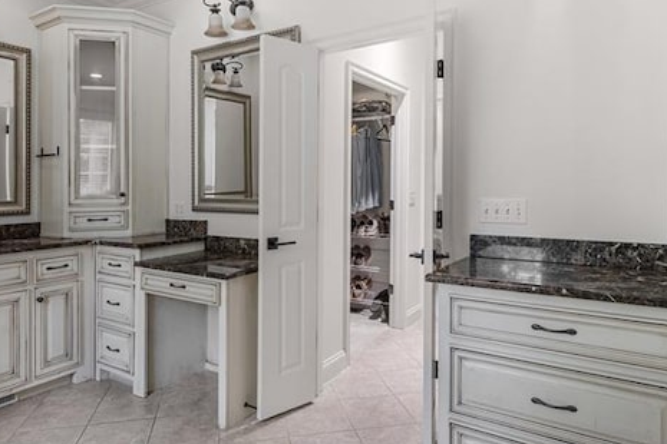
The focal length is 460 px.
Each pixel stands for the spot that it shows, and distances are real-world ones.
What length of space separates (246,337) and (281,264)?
46 cm

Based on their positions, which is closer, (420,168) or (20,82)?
(20,82)

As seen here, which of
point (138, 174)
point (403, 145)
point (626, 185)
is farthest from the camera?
point (403, 145)

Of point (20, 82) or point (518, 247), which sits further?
point (20, 82)

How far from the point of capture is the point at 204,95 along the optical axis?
3205mm

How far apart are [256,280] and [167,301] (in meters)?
0.77

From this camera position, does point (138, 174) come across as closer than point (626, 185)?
No

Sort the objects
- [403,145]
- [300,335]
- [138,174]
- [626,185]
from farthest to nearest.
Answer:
1. [403,145]
2. [138,174]
3. [300,335]
4. [626,185]

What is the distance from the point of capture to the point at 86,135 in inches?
122

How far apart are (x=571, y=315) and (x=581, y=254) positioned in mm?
604

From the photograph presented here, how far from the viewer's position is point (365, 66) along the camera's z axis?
332 cm

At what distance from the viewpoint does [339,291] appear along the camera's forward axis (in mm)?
3155

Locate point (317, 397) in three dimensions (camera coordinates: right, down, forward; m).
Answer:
(-0.10, 1.06, 2.85)

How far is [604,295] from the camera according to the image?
1.49m

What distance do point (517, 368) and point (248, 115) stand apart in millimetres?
2188

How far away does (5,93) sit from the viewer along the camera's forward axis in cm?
296

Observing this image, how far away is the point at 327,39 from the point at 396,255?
7.03ft

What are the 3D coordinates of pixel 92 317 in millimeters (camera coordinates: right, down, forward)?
(-1596, 628, 2960)

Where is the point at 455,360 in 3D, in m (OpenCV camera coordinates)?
(0.45, 0.51, 1.78)

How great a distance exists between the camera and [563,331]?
5.17 feet

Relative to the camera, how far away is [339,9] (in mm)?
2615

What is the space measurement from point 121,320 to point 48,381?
0.56m

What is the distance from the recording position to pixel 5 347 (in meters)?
2.53
